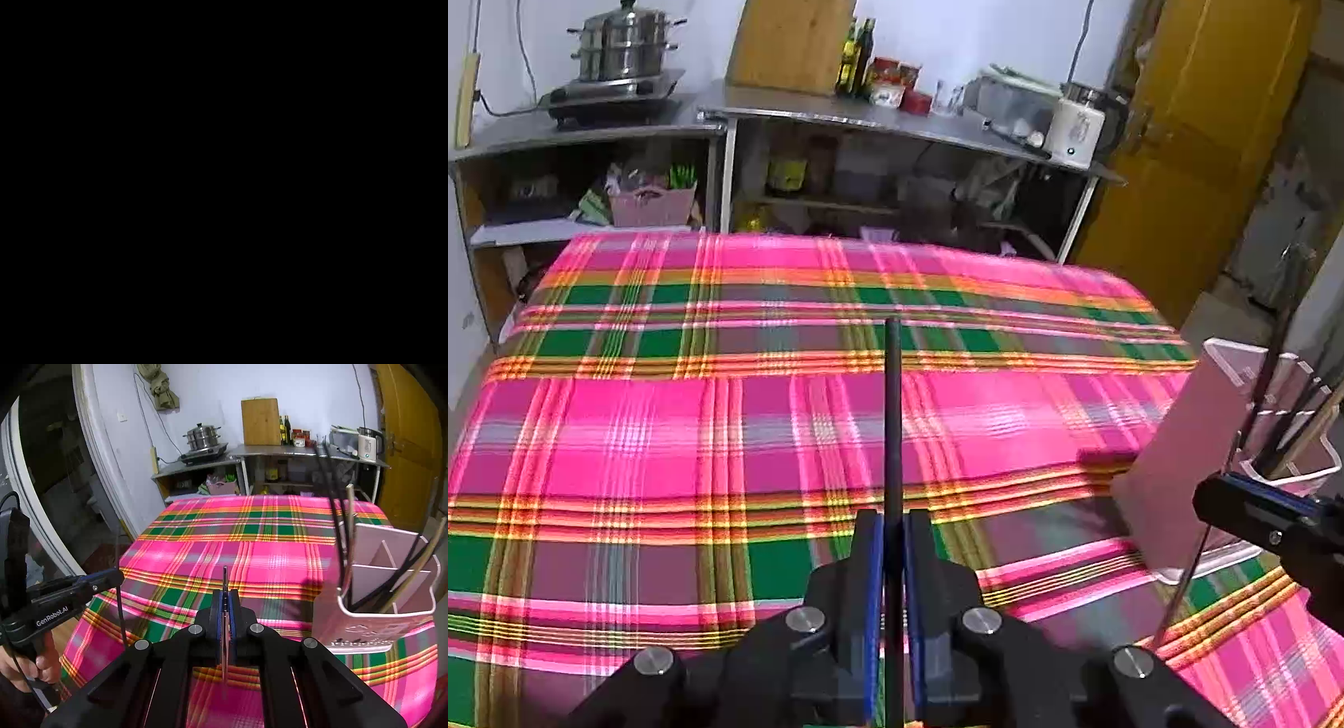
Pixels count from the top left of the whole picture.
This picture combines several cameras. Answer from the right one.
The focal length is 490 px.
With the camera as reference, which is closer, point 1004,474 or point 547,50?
point 1004,474

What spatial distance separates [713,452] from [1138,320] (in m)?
0.542

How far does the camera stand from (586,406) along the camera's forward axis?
290mm

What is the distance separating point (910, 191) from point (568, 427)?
141.4cm

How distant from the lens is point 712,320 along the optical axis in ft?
1.291

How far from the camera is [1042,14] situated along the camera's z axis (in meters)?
1.318

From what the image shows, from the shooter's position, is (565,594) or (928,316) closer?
(565,594)

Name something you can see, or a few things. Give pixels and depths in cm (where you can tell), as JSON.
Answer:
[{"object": "black chopstick", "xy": [892, 398]}, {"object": "plaid tablecloth", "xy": [663, 446], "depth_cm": 28.4}, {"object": "yellow door", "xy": [1205, 103], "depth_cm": 126.0}, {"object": "pink utensil holder", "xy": [1173, 454], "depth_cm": 28.8}, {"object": "cutting board", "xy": [796, 23], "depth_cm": 116.8}, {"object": "steamer pot", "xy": [625, 40], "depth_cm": 85.6}]

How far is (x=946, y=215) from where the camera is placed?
151.1cm

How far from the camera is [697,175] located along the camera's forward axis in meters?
1.062

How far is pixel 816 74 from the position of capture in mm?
1262

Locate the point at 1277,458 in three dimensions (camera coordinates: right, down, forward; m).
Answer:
(0.264, 0.060, 0.258)

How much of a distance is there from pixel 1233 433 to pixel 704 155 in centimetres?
117.5

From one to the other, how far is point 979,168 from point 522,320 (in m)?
1.429

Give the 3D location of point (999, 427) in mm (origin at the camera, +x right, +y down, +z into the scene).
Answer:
(79, 48, 366)

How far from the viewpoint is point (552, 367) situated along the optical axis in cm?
30.7

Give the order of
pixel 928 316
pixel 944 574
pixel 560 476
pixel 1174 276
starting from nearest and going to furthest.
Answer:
pixel 944 574 → pixel 560 476 → pixel 928 316 → pixel 1174 276

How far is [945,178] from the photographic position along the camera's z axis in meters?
1.542
